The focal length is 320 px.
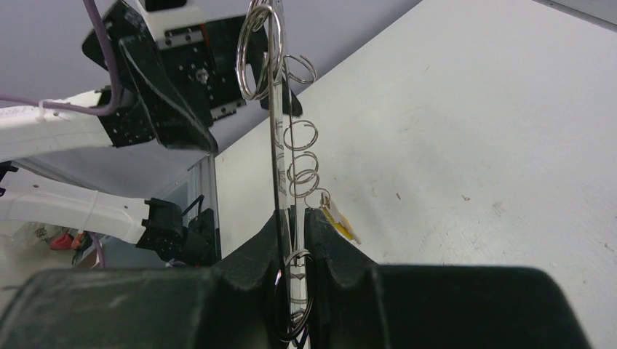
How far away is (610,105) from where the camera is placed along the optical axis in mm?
372

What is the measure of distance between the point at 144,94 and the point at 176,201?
57.8 cm

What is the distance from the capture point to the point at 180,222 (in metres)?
0.578

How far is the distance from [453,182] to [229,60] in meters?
0.327

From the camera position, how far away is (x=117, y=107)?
1.216 ft

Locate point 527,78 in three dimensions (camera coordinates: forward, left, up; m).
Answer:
(0.447, -0.316, 0.136)

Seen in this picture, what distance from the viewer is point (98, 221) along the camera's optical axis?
49.2cm

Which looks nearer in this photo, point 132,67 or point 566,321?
point 566,321

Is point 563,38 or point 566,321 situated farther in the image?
point 563,38

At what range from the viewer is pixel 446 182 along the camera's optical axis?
0.436 metres

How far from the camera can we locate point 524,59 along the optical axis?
465mm

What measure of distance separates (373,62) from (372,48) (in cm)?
5.0

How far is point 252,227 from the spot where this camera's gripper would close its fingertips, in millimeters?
478

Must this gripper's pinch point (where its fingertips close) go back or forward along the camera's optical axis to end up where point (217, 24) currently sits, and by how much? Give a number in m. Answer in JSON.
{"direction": "forward", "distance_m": 0.166}

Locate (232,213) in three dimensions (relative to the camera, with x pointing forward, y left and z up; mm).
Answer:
(663, 155, -82)

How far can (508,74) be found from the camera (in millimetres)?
467

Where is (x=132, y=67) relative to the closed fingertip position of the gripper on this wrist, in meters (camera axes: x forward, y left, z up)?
(0.118, 0.145, 0.109)

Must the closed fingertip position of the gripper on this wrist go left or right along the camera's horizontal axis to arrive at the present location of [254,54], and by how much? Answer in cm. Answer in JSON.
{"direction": "left", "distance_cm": 5.1}

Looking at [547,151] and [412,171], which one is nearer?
[547,151]

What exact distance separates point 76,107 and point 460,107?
523 millimetres

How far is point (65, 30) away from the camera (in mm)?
569

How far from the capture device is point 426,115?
0.514 meters

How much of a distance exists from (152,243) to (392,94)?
1.647 ft

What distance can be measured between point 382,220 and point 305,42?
1.452 ft

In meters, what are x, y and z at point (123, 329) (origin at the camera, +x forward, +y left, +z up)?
(0.029, 0.017, -0.015)

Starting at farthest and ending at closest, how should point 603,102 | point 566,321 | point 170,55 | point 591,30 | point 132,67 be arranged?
point 591,30, point 603,102, point 170,55, point 132,67, point 566,321

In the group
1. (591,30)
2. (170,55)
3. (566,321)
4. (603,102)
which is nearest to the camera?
(566,321)
